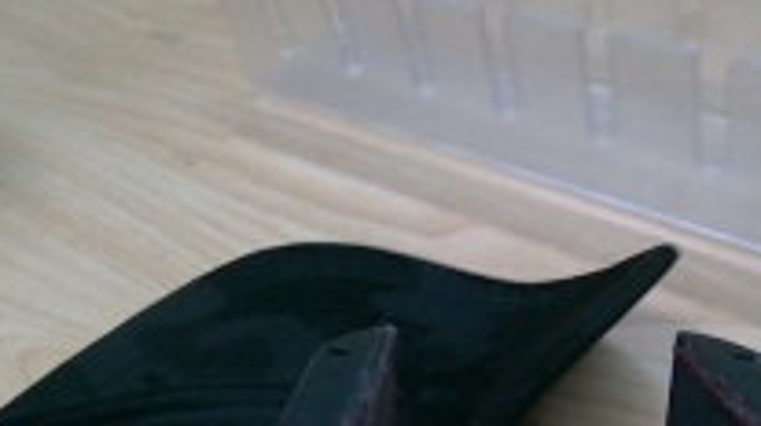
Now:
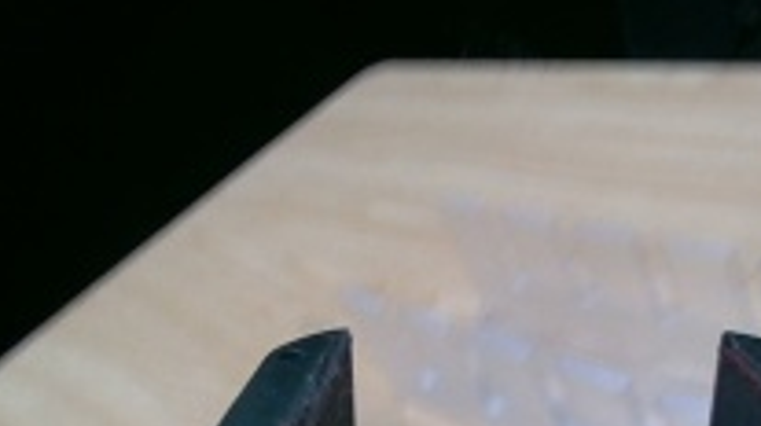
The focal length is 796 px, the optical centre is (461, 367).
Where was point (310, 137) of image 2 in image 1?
out of view
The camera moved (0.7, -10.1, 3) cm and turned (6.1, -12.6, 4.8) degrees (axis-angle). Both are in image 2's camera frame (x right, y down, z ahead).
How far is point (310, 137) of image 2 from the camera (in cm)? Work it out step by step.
Match in image 1: out of view, so can't triangulate
Depth ≈ 64.3 cm
